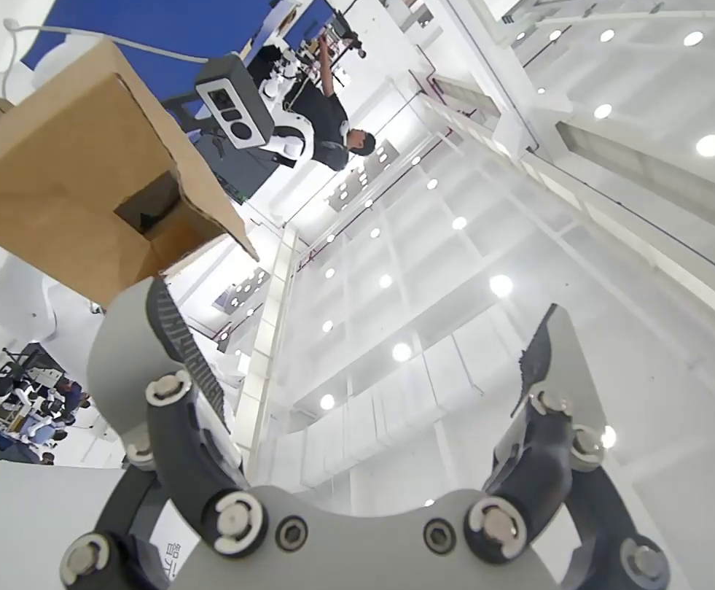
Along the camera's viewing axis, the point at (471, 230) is seven hundred nine centimetres out.
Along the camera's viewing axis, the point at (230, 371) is eight hundred ten centimetres out.
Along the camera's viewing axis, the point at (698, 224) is four hundred six centimetres out.
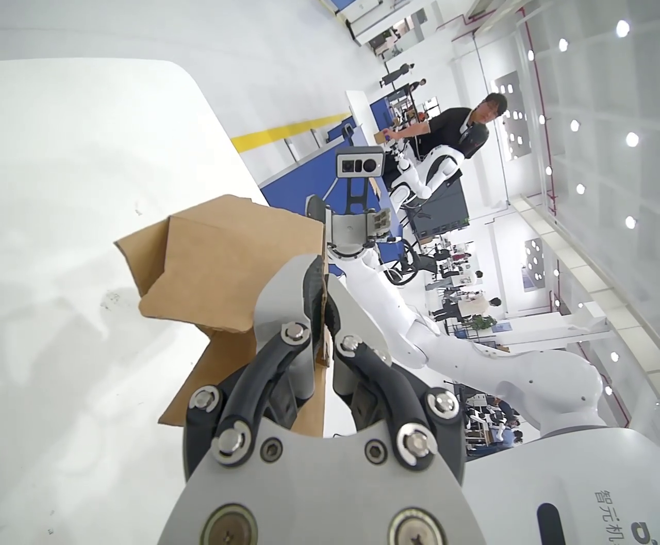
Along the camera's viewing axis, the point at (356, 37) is five hundred fourteen centimetres out.
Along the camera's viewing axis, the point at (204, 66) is one hundred fifty-four centimetres out.
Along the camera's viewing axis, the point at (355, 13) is four hundred seventy-seven centimetres out.
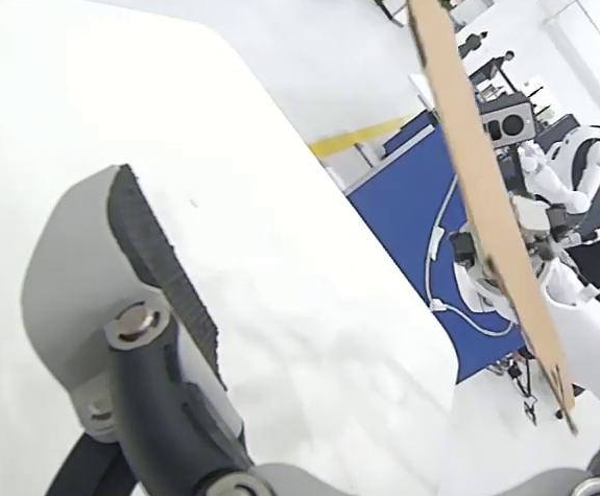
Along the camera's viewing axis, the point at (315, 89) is three hundred fourteen centimetres out.
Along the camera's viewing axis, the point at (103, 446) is nine centimetres out.
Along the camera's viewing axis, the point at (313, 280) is fifty-five centimetres out.
